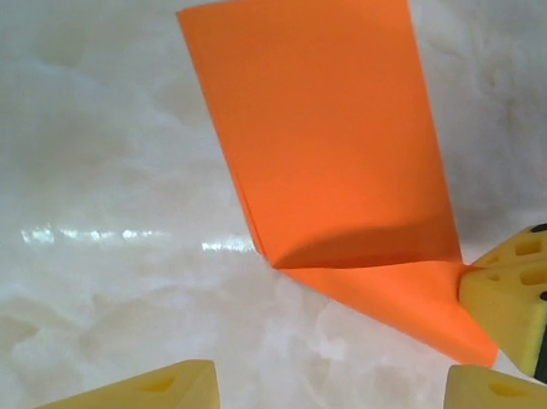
Where do I need to move, side to side and up and down, to be pointing at the thin bright orange paper at (309,71) (millimeters)? A rough figure will do.
Left by 9 millimeters, up by 35 millimeters
Approach-axis distance from fingertips to the thin bright orange paper at (309,71), please. Use millimeters. A rough figure will do.
Roughly 124 millimeters
